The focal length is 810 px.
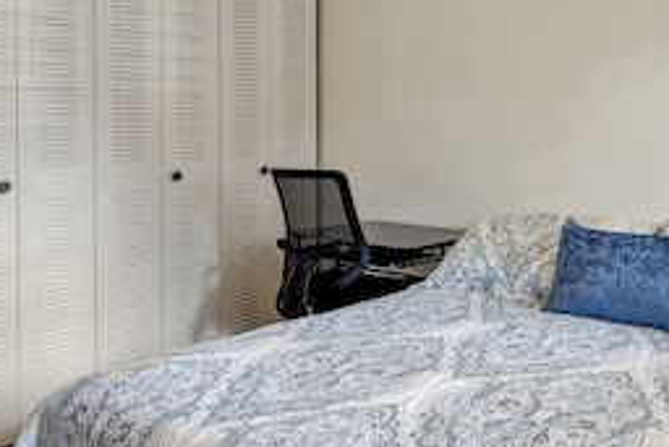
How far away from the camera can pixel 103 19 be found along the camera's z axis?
3655 millimetres

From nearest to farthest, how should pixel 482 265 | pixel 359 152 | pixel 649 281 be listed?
1. pixel 649 281
2. pixel 482 265
3. pixel 359 152

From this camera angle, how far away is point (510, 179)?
3.55 meters

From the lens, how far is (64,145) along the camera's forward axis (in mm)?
3618

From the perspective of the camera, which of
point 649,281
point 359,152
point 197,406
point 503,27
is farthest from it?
point 359,152

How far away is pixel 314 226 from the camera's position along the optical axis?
3346 mm

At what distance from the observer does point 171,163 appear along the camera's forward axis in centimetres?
394

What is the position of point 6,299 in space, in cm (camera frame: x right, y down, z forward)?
(-120, 27, 354)

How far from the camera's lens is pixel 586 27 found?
3181mm

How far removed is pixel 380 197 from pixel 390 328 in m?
1.82

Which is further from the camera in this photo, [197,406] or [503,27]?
[503,27]

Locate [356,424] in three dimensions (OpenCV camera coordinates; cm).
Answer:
(6, 40, 171)

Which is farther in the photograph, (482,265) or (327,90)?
(327,90)

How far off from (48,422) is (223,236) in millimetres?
2059

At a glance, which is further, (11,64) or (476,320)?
(11,64)

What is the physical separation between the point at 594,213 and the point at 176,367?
184cm

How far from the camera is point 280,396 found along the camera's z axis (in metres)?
1.91

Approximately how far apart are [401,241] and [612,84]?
1.12 meters

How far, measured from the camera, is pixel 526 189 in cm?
349

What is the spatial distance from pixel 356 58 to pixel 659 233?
2116 millimetres

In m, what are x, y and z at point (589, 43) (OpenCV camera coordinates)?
(1.05, -0.75, 3.18)

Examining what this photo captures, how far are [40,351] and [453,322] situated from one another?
6.25 feet

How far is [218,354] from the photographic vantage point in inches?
88.5
